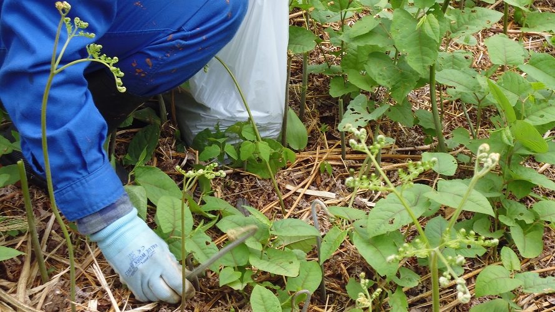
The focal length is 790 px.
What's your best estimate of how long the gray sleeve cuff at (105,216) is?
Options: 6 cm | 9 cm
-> 9 cm
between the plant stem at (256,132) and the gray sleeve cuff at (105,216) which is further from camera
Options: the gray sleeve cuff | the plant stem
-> the plant stem
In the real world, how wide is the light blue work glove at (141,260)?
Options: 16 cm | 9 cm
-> 9 cm
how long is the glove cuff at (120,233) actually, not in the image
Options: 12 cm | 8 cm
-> 8 cm
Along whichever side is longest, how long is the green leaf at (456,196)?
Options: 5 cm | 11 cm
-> 11 cm
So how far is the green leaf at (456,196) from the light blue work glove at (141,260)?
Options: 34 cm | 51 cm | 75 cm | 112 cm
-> 51 cm
